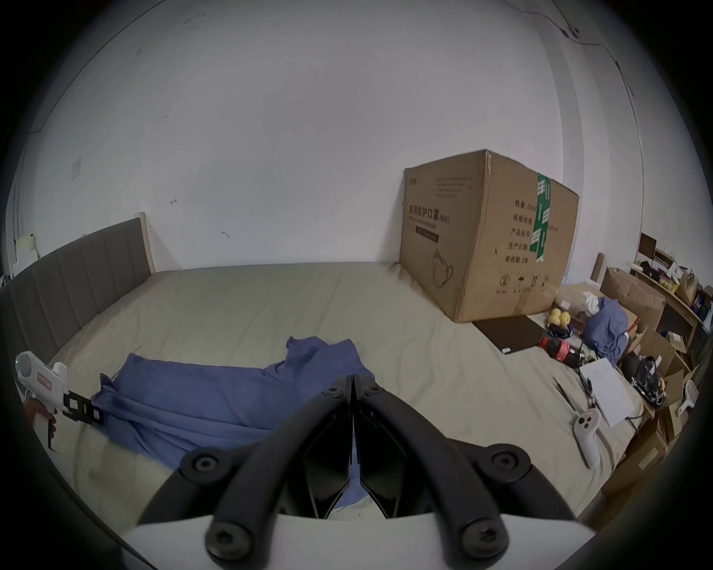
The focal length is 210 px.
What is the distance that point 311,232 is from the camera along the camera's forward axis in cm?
100.7

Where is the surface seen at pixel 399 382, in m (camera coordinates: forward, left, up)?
(0.381, -0.083, -0.188)

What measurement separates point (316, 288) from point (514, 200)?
27.54 inches

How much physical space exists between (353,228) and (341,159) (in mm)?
347

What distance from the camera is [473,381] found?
0.371 metres

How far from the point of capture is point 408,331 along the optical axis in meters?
0.538

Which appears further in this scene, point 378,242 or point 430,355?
point 378,242

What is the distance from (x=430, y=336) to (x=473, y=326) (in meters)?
0.163

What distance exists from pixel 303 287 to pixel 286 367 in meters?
0.411

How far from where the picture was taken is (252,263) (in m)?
1.015

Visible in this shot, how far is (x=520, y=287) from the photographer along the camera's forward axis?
0.559 m

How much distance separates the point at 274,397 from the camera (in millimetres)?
326

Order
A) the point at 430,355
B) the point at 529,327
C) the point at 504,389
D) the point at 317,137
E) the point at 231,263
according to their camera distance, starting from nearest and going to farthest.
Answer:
the point at 504,389 → the point at 430,355 → the point at 529,327 → the point at 317,137 → the point at 231,263

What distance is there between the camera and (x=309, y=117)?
2.534 feet

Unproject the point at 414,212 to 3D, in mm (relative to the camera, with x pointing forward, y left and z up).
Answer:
(876, -255, 324)

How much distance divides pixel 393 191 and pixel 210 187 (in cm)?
93.0

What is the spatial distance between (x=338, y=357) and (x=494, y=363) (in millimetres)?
366

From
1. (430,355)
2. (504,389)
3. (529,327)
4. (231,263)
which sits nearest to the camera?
(504,389)

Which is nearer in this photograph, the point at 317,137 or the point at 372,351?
the point at 372,351

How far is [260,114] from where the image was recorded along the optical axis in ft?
2.365

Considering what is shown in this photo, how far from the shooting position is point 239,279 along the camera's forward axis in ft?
2.668

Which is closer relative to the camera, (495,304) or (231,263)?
(495,304)

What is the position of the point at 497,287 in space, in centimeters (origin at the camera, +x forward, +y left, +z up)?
(54.5, -42.4, -0.4)
